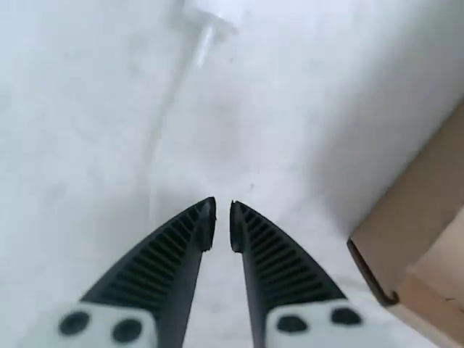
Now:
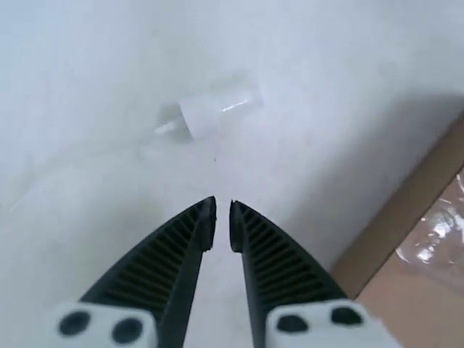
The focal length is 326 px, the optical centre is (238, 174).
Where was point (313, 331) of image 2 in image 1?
on the gripper
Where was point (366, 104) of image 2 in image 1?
out of view
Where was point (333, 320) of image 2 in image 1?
on the gripper
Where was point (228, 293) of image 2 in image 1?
hidden
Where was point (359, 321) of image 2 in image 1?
on the gripper
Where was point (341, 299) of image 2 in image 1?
on the gripper
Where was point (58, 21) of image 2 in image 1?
out of view
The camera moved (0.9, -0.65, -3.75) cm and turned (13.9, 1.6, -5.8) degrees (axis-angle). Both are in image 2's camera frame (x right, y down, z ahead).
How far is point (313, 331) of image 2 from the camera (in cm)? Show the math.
Match in image 1: it moves with the camera, so can't triangulate
Depth by eye ≈ 7.2 cm
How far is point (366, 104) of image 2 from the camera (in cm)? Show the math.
Match in image 1: out of view, so can't triangulate
Depth by eye ≈ 20.0 cm
